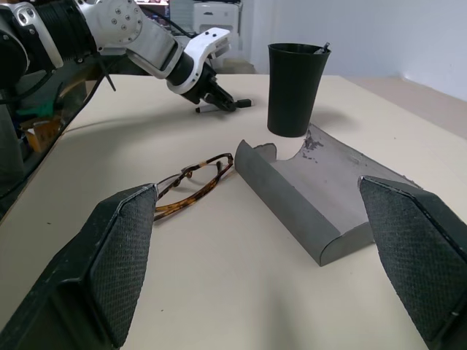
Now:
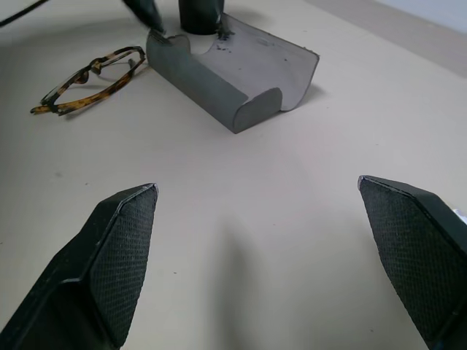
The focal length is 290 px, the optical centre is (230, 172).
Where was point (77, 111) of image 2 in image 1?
[166, 218]
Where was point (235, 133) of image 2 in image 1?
[321, 265]
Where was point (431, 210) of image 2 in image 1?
on the gripper
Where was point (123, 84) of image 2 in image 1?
[210, 189]
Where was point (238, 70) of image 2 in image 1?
[324, 185]
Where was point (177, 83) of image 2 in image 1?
[262, 195]
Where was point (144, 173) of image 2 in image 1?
[221, 305]
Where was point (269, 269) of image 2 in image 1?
out of view
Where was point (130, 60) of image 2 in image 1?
[218, 163]
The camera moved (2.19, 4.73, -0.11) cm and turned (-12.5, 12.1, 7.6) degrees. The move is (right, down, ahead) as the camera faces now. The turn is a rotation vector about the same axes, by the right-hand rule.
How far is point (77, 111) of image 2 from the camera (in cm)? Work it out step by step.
In image 1: (166, 218)
Lens distortion: small
Corrected for the turn = (166, 218) rotated by (12.5, -12.1, -7.6) degrees = (102, 168)
Parallax in y = 168 - 111 = 57 px
Pixels from centre = 168 - 172 = -4 px
Depth = (focal length * move down - pixels from centre * move ahead) / parallax = (290 * 4.73 - (-4) * (-0.11)) / 57 = (1371.7 - 0.44) / 57 = 1371.26 / 57 = 24.1 cm
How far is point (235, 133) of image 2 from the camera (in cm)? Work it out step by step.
In image 1: (321, 265)
Lens distortion: small
Corrected for the turn = (321, 265) rotated by (12.5, -12.1, -7.6) degrees = (261, 189)
Parallax in y = 189 - 133 = 56 px
Pixels from centre = 189 - 172 = 17 px
Depth = (focal length * move down - pixels from centre * move ahead) / parallax = (290 * 4.73 - 17 * (-0.11)) / 56 = (1371.7 - (-1.87)) / 56 = 1373.57 / 56 = 24.5 cm
